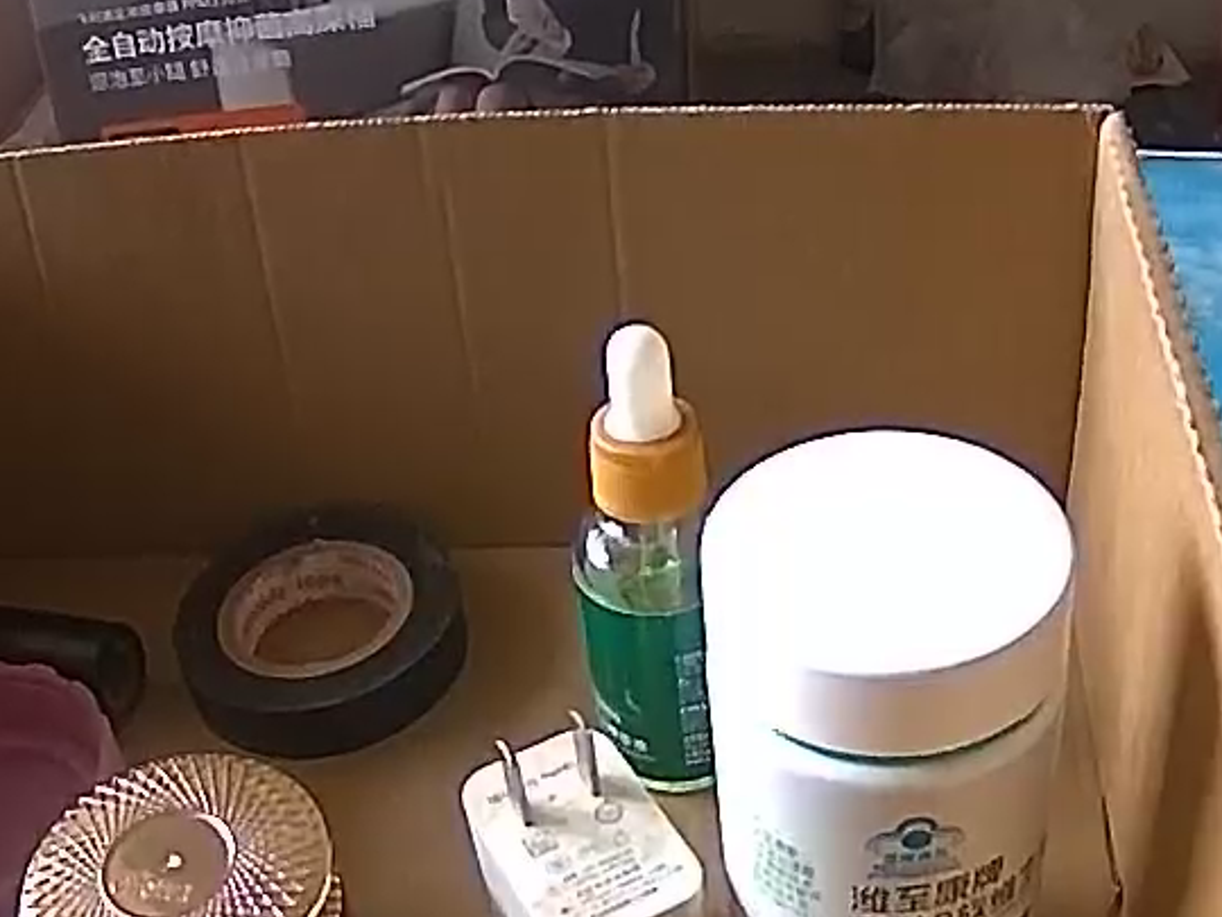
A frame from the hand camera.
Query: Taking x as the pixel column, increasing rightward, which object would argmin over x return: the black tape roll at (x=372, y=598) or the white bottle at (x=888, y=578)?
(A) the white bottle
(B) the black tape roll
Result: (B)
Query: Which edge of the photo, right or left, is the white bottle at (x=888, y=578) farther from?
(A) left
(B) right
Result: (A)
Query: To swap the black tape roll and the white charger, which way should someone at the camera slide the white charger, right or left?
(A) right
(B) left
Result: (B)
Query: If pixel size alone were used to judge real size, would that method overestimate or underestimate the white bottle at (x=888, y=578) relative to the black tape roll?
(A) underestimate
(B) overestimate
Result: (B)
